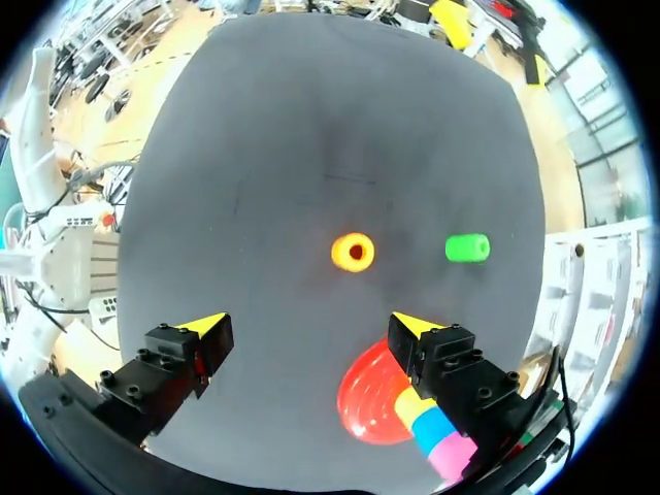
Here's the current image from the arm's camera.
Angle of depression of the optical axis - 87 degrees
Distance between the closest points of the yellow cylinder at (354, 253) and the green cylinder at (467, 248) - 11 cm
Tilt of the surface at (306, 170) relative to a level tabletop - 0 degrees
